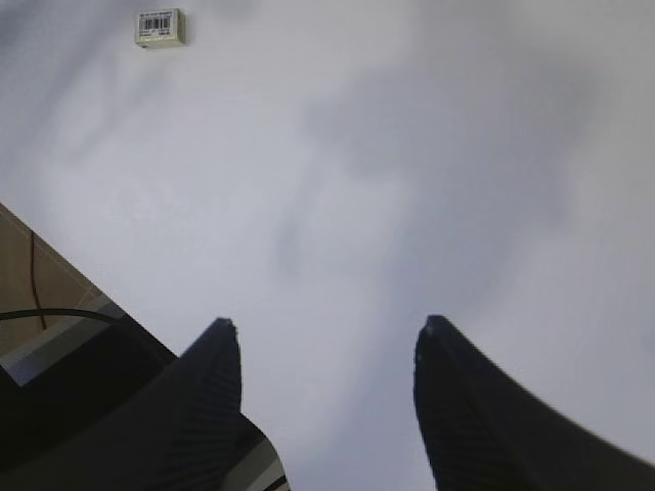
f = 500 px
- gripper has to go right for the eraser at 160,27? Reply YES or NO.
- NO.
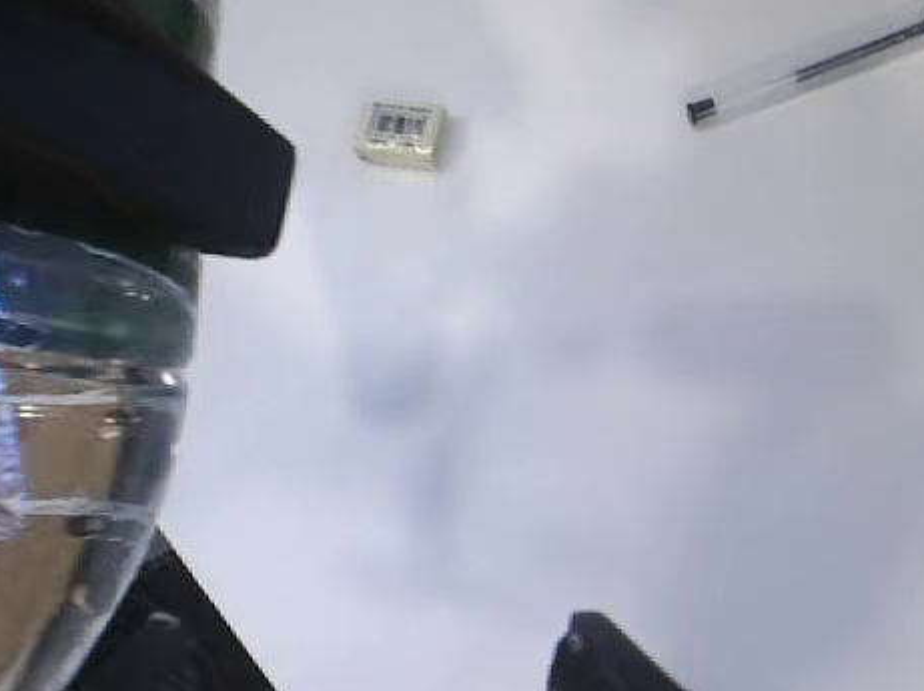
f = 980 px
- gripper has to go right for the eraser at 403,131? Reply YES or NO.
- YES.
